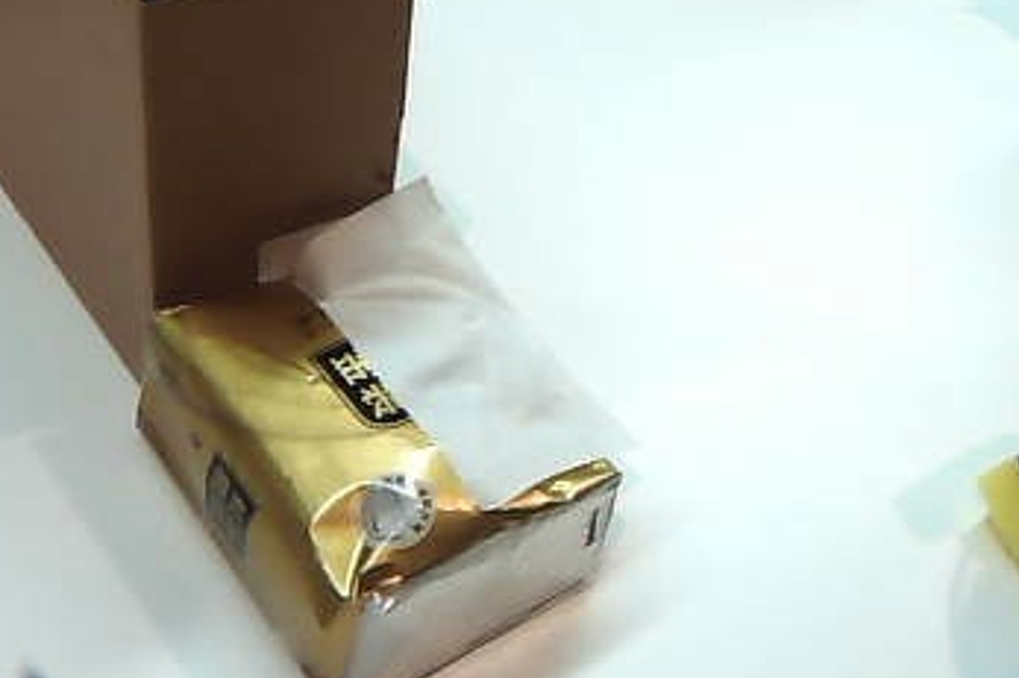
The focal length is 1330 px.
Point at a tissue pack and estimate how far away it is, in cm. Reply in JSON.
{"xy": [350, 523], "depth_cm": 39.1}
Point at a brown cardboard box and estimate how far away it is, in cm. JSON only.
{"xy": [160, 16], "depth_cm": 38.0}
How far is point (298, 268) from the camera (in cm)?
46.1
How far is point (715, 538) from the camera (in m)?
0.494
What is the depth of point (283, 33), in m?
0.413
